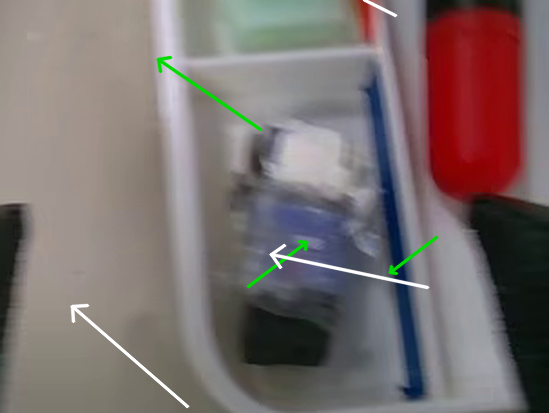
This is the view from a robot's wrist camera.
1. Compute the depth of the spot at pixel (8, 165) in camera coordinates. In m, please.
I'd estimate 0.14 m.
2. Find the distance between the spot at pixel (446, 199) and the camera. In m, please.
I'd say 0.14 m.
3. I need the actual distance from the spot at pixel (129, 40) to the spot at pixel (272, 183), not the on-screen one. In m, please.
Looks like 0.05 m.
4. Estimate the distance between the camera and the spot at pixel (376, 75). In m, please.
The depth is 0.14 m.
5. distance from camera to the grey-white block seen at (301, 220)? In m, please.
Roughly 0.13 m from the viewpoint.
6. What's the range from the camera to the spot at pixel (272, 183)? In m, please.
0.13 m or so.
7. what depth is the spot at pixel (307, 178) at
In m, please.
Maybe 0.13 m.
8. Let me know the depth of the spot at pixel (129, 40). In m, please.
It's roughly 0.15 m from the lens.
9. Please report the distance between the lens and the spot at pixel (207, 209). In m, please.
Roughly 0.14 m from the viewpoint.
